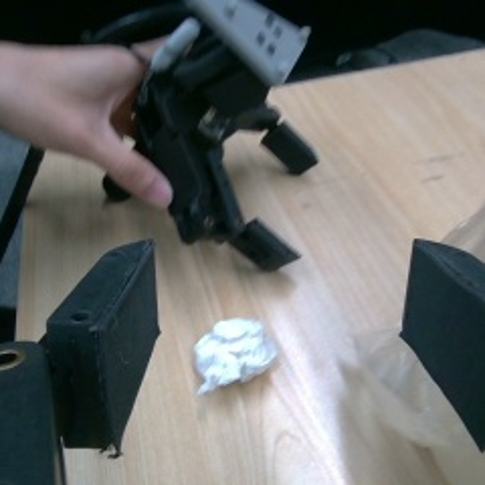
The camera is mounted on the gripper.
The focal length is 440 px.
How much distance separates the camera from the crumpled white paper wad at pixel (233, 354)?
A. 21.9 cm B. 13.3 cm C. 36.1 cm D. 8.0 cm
A
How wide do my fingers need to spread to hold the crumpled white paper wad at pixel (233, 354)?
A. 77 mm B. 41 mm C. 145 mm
B
